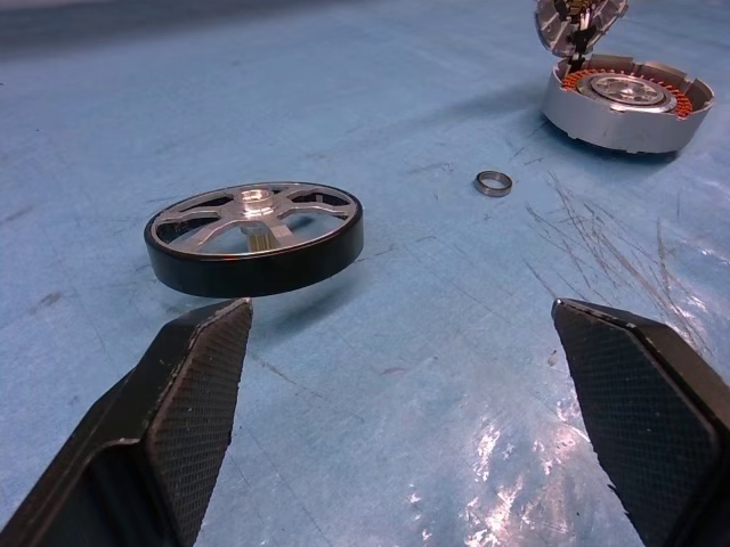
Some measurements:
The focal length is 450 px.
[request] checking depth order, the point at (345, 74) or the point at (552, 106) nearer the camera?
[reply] The point at (552, 106).
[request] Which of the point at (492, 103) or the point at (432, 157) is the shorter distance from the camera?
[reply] The point at (432, 157).
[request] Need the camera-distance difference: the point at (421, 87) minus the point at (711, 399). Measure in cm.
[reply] Approx. 28 cm.
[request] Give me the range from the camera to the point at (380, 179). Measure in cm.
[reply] Approx. 25 cm.
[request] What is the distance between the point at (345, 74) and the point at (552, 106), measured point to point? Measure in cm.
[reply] Approx. 16 cm.
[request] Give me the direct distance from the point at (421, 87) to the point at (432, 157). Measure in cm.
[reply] Approx. 10 cm.
